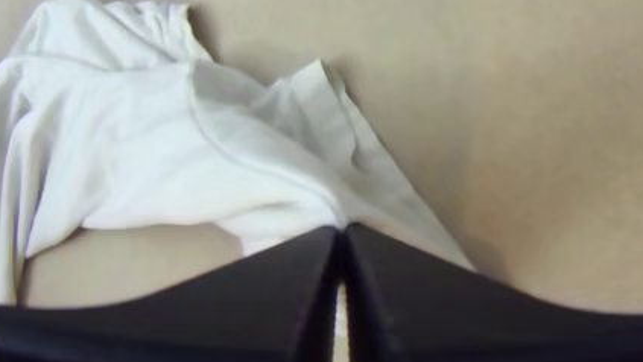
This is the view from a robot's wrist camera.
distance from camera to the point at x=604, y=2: 20.7 cm
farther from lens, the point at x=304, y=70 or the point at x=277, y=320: The point at x=304, y=70
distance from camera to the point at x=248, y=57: 30.7 cm
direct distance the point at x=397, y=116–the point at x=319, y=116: 4.2 cm
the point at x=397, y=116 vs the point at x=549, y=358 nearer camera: The point at x=549, y=358
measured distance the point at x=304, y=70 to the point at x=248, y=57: 4.7 cm
